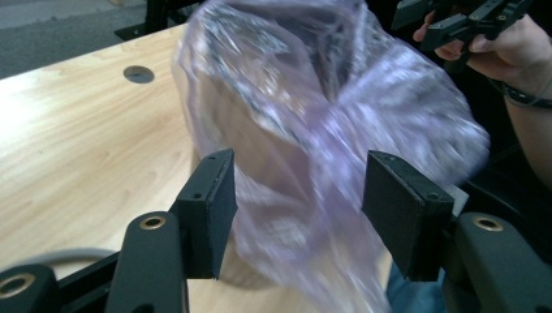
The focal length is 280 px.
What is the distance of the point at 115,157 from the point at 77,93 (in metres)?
0.134

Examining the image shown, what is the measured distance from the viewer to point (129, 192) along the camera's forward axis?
35.0 cm

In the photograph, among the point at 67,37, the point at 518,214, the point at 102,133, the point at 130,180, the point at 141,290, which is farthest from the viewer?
the point at 67,37

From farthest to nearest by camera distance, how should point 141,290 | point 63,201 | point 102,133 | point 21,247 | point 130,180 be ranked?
1. point 102,133
2. point 130,180
3. point 63,201
4. point 21,247
5. point 141,290

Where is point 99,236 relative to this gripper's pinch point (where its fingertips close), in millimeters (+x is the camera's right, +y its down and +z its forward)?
(-203, 80, 194)

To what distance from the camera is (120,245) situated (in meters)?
0.309

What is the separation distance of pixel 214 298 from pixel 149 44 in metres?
0.481

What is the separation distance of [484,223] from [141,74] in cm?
53.4

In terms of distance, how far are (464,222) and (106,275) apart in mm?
82

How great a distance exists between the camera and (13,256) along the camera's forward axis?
271mm

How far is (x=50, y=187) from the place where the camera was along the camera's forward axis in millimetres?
322

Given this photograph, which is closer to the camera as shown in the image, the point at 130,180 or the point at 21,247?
the point at 21,247

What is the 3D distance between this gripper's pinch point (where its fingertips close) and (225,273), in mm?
258

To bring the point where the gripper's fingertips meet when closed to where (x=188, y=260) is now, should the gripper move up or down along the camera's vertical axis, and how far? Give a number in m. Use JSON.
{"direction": "down", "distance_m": 0.018}

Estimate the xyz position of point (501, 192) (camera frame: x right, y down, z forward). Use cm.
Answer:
(35.9, 5.7, 44.5)

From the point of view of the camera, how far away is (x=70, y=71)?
0.442 m

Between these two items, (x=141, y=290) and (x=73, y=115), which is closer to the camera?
(x=141, y=290)

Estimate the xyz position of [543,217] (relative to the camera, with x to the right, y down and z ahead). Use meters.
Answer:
(0.418, 0.094, 0.438)

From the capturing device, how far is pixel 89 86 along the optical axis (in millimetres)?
434

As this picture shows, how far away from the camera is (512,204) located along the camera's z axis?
0.433 meters

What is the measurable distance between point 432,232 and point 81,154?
16.14 inches

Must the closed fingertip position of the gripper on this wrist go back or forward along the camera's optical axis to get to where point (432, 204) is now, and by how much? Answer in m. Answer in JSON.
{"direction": "back", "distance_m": 0.045}

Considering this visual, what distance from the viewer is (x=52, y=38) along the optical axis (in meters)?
1.387

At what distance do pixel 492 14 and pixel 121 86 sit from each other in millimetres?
494

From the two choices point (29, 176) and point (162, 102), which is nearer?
point (29, 176)

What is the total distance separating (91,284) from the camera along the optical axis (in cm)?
6.0

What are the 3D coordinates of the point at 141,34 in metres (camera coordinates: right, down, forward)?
(-0.780, -0.707, 1.627)
